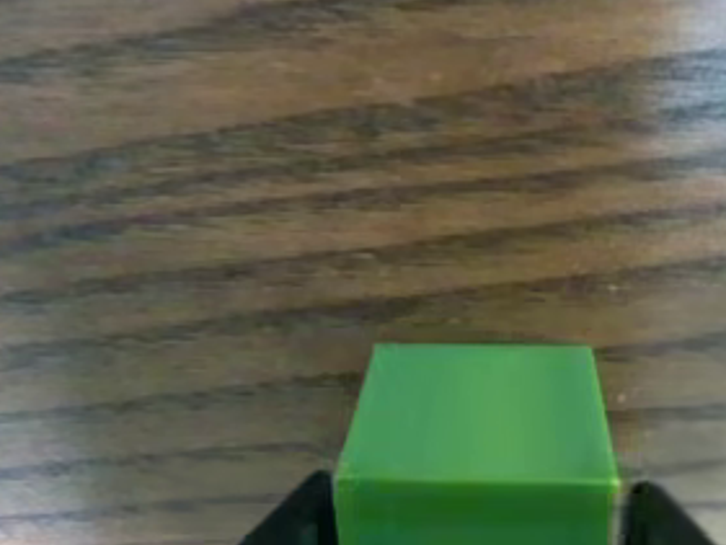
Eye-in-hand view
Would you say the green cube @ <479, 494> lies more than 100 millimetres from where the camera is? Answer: no
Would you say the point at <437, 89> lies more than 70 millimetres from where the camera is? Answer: yes
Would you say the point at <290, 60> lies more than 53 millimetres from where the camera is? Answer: yes
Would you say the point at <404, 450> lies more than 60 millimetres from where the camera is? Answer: yes
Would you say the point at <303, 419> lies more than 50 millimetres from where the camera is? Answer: yes
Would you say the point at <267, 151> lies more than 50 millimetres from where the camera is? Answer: yes
